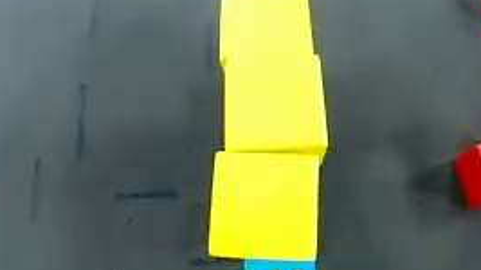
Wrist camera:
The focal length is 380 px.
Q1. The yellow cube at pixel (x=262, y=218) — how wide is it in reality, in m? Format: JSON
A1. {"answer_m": 0.030}

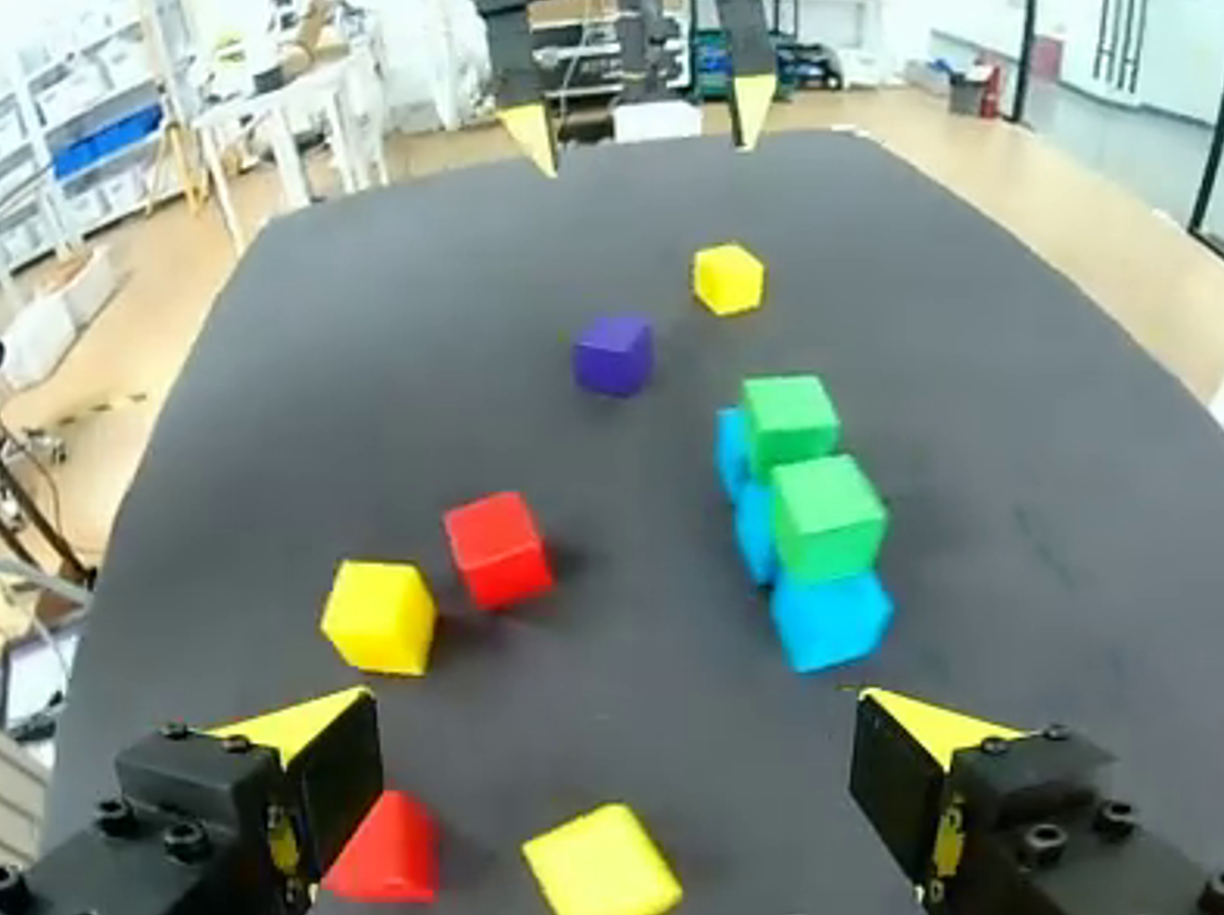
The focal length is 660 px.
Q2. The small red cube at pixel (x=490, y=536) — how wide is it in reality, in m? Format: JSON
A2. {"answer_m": 0.032}

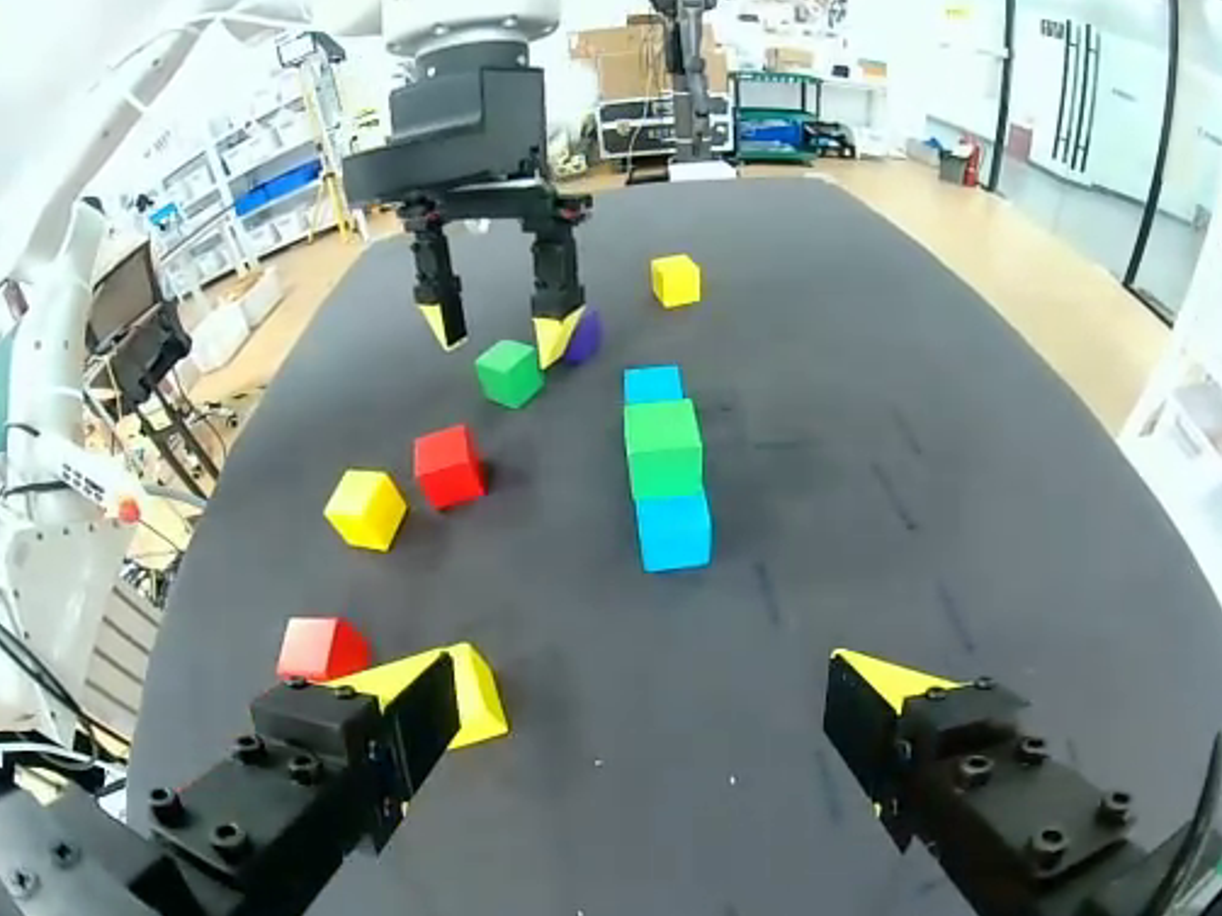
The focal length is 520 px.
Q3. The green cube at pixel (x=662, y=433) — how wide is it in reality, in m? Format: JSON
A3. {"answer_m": 0.029}

